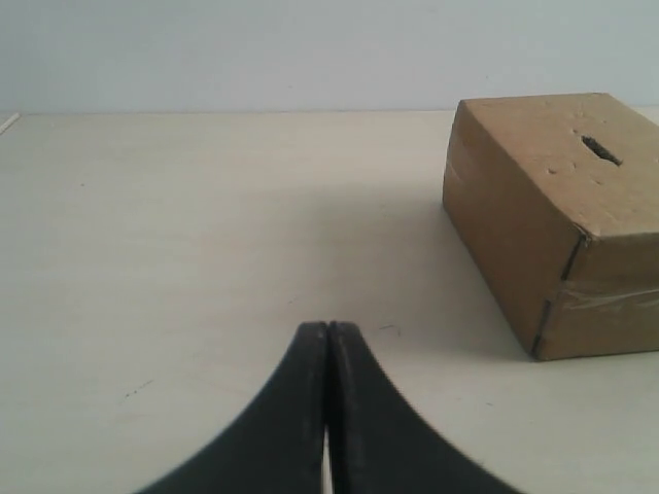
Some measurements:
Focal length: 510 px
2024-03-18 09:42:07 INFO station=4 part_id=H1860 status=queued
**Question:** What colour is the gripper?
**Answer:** The gripper is black.

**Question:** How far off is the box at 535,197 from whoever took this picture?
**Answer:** Looks like 32 centimeters.

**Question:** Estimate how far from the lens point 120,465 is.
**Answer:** Somewhere near 28 centimeters.

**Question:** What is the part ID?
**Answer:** The part ID is H1860.

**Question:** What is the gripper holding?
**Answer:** The gripper isn't holding anything.

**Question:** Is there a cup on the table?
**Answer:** No, there is no cup on the table.

